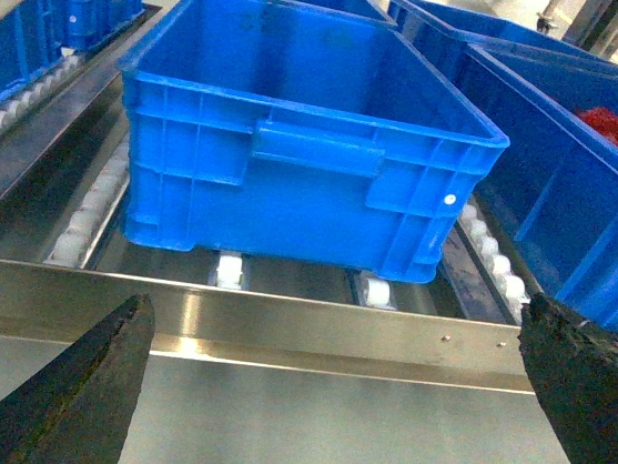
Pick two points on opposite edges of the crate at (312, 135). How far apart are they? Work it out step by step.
Physical size: about 30.8 cm
Opposite edges: (127, 110), (495, 160)
Apparent size = sqrt((495 - 127)^2 + (160 - 110)^2) = 371 px
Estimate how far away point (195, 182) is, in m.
0.377
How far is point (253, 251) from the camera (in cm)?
42.6
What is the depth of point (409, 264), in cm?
42.4
